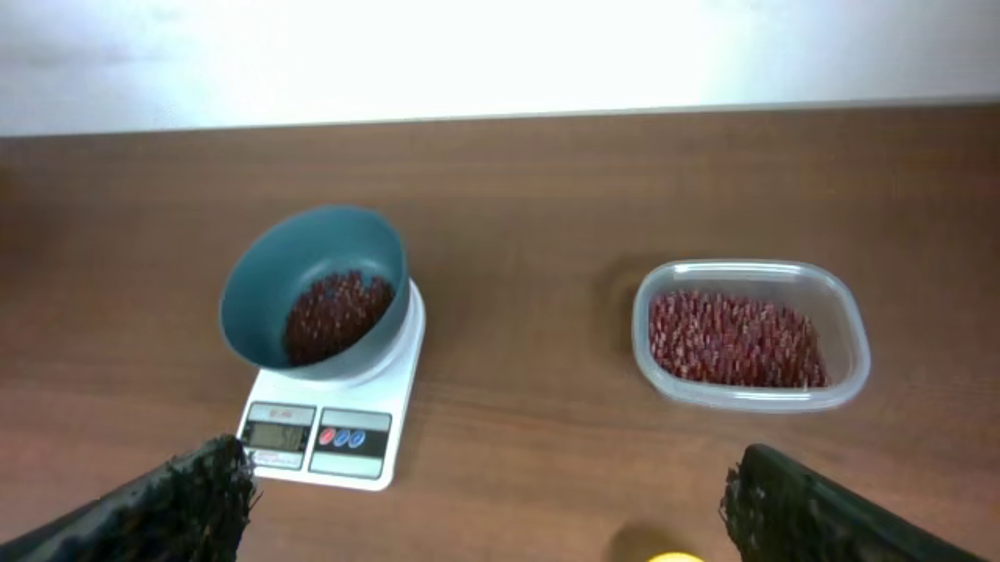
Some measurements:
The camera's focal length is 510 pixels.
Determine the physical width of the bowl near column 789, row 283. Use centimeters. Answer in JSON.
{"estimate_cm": 16.2}
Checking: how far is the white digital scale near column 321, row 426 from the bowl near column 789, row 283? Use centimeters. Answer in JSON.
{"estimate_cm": 41.4}
